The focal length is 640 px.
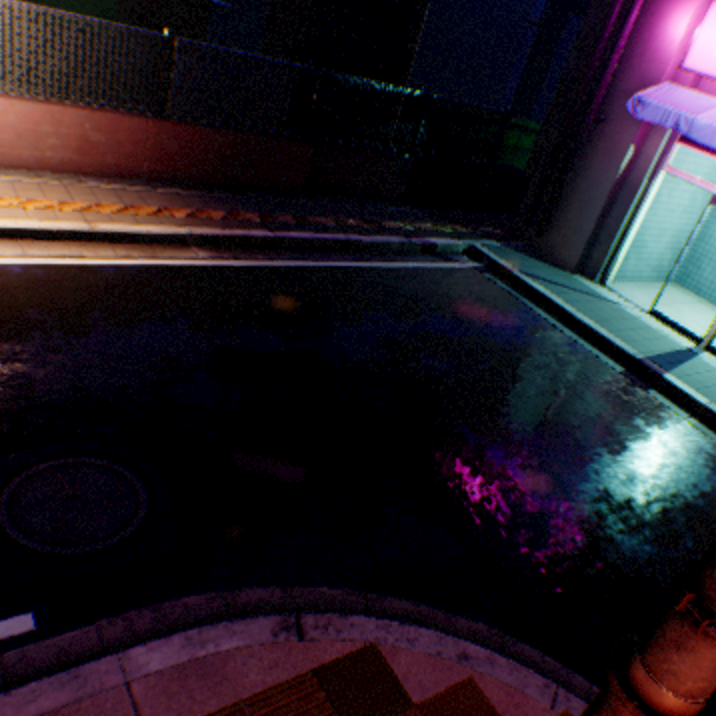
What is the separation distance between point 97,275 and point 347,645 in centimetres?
589

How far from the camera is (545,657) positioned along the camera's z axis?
15.9 feet

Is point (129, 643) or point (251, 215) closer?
point (129, 643)

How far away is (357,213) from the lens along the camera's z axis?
496 inches

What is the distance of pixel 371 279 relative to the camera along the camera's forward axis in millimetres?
10500

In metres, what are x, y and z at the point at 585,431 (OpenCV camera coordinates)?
(2.94, 0.95, 8.06)

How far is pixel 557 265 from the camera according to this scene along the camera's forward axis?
520 inches

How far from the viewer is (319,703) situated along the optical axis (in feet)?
12.8

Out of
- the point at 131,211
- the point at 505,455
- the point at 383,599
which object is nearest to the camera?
the point at 383,599

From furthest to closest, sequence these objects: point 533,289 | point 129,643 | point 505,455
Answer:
point 533,289, point 505,455, point 129,643

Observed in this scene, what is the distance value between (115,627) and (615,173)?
11375 mm

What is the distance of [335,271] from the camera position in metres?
10.4

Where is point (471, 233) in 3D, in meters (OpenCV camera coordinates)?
(2.44, -2.63, 13.55)

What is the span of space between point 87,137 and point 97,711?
8.75 meters

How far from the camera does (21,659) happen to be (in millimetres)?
3933

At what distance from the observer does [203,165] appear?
11.2 metres

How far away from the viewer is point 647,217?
41.2 ft

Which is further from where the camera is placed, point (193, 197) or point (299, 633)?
point (193, 197)

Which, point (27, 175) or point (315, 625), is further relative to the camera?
point (27, 175)

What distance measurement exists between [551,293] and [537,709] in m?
8.56

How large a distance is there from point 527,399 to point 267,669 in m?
5.40

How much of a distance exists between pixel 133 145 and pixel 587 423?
318 inches

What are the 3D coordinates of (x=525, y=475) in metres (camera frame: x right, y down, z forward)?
(1.85, 1.29, 6.90)
